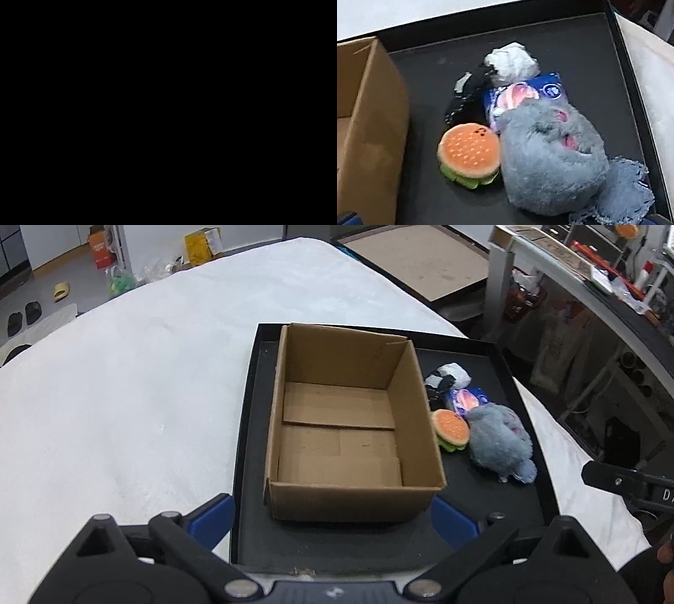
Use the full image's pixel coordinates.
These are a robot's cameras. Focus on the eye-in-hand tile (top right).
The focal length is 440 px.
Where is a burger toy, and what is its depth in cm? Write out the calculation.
Position in the image: (469, 154)
Opposite edges: (468, 123), (468, 188)
Size in the image = 188 - 123 = 65 px
Actual size ≈ 5.3 cm
Depth = focal length · actual size / size in the image = 440 · 5.3 / 65 = 35.9 cm
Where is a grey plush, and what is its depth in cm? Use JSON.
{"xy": [550, 165], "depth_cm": 28.1}
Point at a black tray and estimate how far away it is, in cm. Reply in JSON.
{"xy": [586, 61], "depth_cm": 40.8}
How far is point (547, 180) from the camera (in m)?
0.28
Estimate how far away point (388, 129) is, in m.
0.34
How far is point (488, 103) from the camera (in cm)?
37.7
